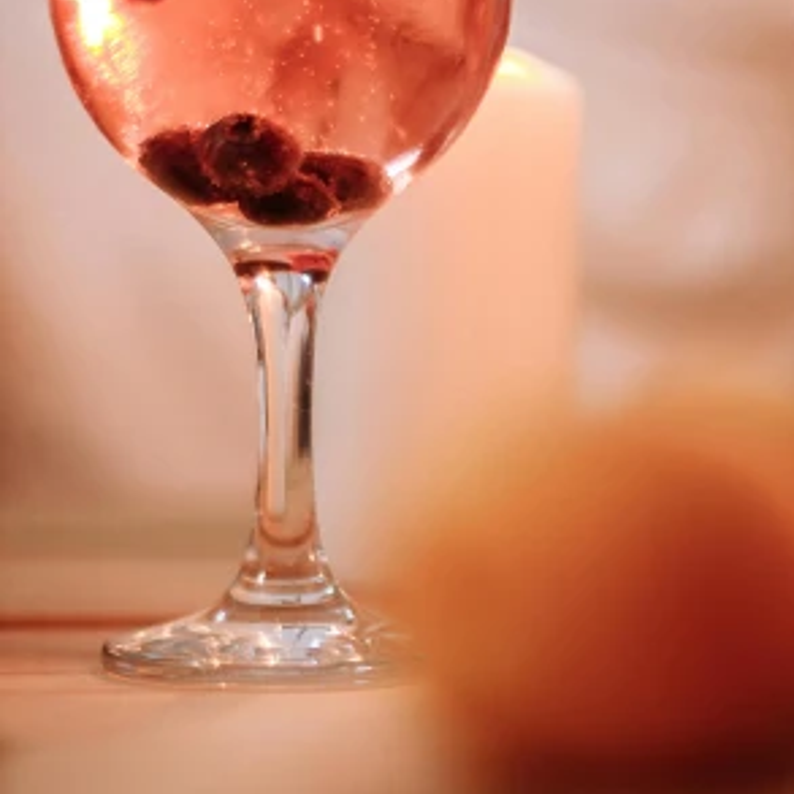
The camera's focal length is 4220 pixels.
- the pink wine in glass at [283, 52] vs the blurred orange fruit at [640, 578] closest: The blurred orange fruit.
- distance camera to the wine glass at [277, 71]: 28.3 inches.
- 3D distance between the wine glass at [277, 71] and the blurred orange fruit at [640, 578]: 8.7 inches.
